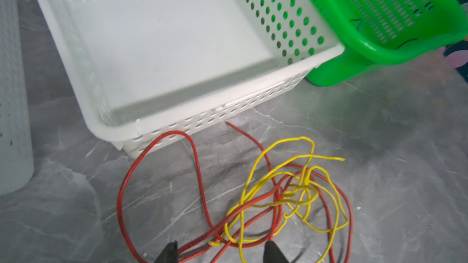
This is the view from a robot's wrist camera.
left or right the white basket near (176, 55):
Left.
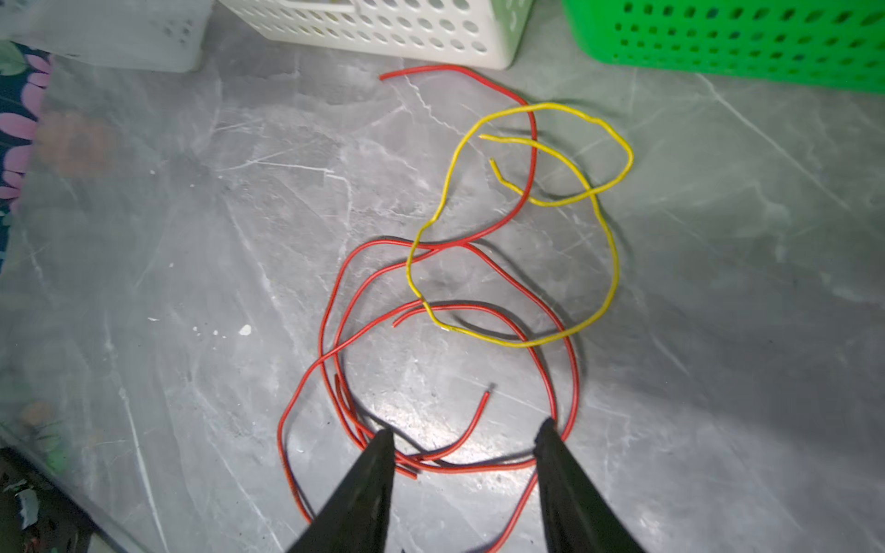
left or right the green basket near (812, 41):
Right.
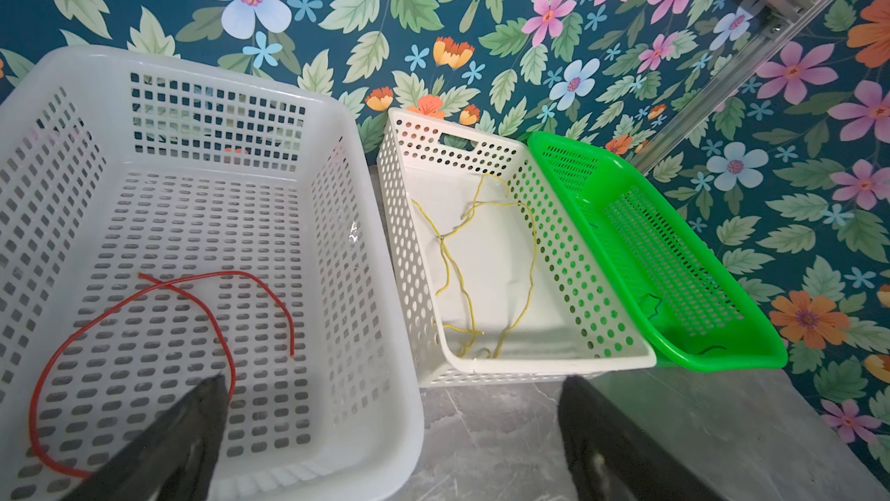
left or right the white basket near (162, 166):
Left.
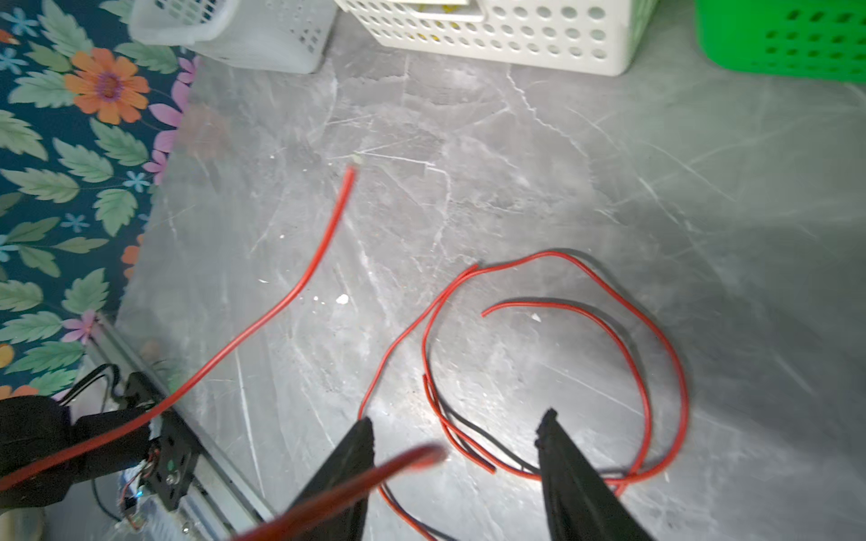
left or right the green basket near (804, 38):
Right.
